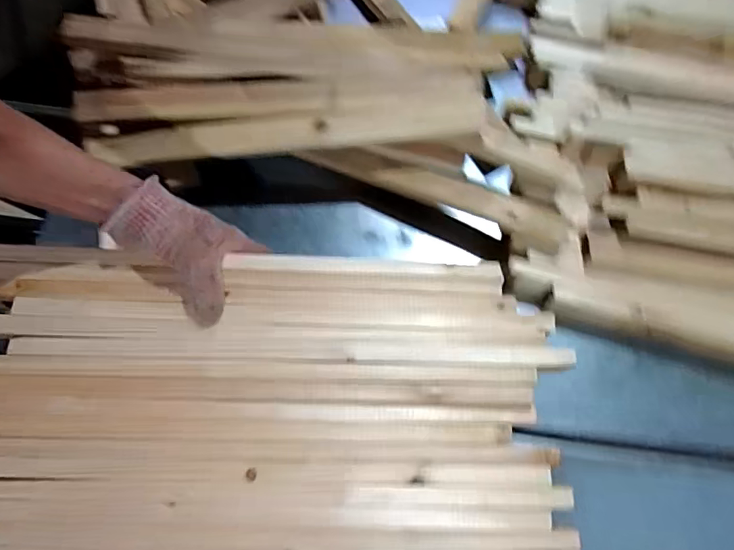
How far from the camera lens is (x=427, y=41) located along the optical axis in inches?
28.59

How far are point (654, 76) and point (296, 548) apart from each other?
733mm

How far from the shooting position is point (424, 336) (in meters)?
0.468

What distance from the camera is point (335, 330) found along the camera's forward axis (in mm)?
468

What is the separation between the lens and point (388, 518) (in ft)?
1.377

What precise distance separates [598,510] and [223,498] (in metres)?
0.380

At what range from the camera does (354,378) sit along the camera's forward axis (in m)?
0.448

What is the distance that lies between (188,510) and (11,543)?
0.138 metres

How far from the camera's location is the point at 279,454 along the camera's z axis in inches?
17.05

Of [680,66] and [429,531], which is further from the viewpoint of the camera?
[680,66]

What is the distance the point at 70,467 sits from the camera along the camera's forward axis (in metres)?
0.426

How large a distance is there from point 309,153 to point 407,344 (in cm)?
31.1

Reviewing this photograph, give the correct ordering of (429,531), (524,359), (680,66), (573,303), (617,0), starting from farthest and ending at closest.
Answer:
(617,0) > (680,66) > (573,303) > (524,359) > (429,531)

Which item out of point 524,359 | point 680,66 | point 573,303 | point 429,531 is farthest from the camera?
point 680,66

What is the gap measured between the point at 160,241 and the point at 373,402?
0.232 meters

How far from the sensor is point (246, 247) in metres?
0.502

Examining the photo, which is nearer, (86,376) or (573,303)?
(86,376)

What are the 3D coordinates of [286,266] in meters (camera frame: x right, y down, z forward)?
(-0.076, -0.008, 0.486)

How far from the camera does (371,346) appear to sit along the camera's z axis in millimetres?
460

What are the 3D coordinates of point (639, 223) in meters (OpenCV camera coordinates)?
(0.315, -0.060, 0.593)

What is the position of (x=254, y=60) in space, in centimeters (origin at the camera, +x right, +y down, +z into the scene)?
(-13.8, -26.4, 63.5)

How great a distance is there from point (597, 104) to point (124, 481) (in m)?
0.677

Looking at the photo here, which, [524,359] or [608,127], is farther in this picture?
[608,127]
